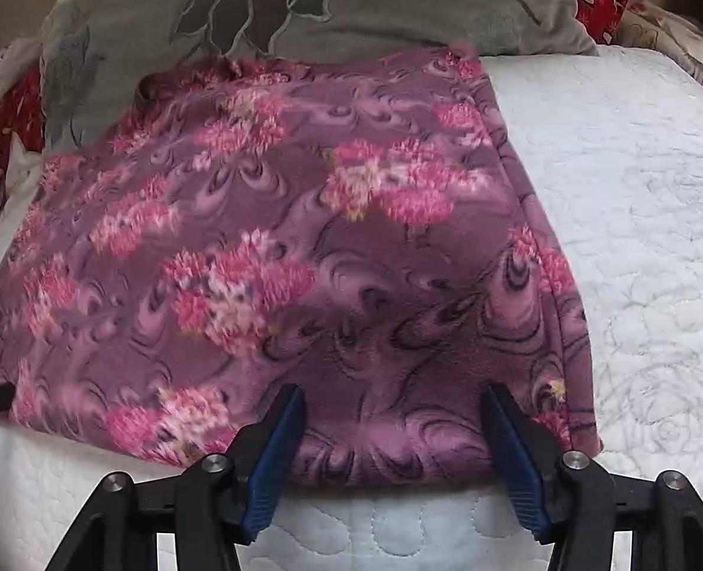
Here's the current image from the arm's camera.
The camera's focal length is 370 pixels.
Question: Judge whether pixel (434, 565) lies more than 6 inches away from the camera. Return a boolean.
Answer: false

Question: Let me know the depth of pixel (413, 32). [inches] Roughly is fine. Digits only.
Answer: 8

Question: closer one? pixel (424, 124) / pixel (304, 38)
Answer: pixel (424, 124)

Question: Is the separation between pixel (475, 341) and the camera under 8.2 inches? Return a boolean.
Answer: true

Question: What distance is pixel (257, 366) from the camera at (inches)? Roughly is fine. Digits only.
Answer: 5

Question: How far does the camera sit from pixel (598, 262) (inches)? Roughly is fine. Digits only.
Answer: 5

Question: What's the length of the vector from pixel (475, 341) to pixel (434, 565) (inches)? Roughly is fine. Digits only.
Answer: 3

